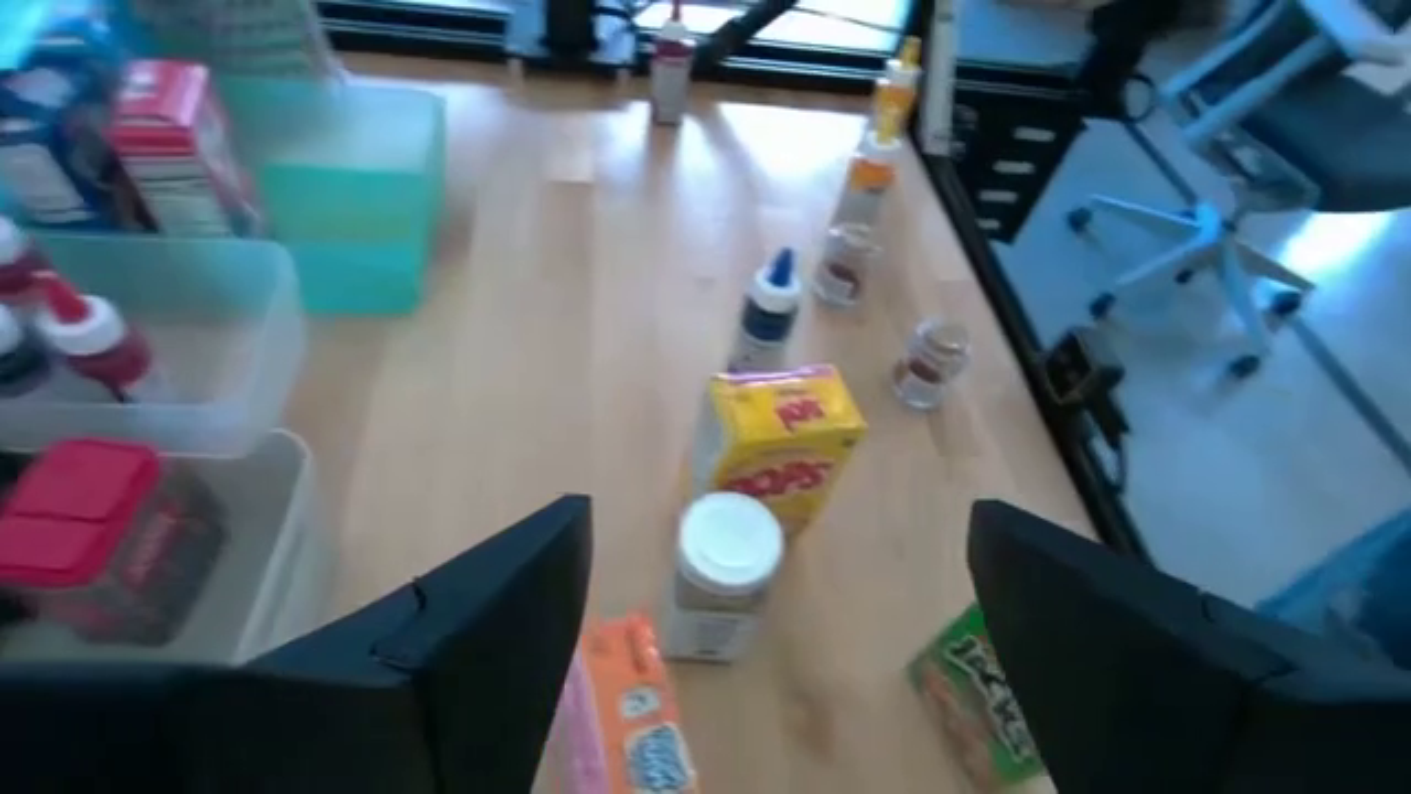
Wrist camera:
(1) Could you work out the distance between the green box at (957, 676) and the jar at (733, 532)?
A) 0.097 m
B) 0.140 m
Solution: B
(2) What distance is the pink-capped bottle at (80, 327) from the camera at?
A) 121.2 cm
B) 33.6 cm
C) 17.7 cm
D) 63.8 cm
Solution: B
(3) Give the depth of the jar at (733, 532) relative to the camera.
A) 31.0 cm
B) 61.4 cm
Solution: A
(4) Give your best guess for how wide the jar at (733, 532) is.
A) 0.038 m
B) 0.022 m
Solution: A
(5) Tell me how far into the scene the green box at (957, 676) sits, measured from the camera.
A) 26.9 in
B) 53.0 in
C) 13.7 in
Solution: C
